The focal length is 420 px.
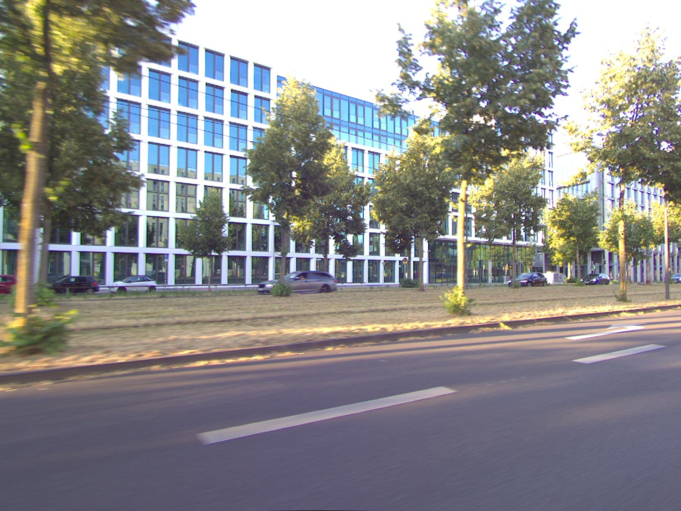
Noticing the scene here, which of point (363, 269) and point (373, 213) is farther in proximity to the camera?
point (363, 269)

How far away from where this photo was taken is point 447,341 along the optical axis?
8.11 metres

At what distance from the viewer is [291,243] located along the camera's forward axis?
4784 centimetres

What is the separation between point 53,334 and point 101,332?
249 cm

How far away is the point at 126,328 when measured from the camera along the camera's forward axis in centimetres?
908

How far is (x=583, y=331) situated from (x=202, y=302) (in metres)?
13.0

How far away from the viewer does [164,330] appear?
8478mm

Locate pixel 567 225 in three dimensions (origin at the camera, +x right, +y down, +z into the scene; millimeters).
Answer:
(19377, -2408, 36746)

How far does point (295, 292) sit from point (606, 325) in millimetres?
13907

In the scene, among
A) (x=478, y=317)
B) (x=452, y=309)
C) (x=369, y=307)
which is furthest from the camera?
(x=369, y=307)

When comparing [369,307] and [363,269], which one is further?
[363,269]

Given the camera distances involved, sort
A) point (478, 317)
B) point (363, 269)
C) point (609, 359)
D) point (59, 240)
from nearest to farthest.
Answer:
point (609, 359)
point (478, 317)
point (59, 240)
point (363, 269)

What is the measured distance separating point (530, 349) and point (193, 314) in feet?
28.6

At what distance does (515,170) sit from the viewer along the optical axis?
30.1 m

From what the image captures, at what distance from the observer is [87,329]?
905 centimetres

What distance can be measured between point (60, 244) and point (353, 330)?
35781 millimetres

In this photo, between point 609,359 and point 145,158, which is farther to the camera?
point 145,158

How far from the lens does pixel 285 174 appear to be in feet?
64.2

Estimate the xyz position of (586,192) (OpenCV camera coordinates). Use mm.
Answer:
(21096, -5186, 37056)

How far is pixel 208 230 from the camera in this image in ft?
97.0

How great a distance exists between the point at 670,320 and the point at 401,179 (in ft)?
51.2

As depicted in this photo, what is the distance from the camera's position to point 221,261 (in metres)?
42.9

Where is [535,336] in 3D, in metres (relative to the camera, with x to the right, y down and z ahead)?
(4.06, 1.62, 8.94)
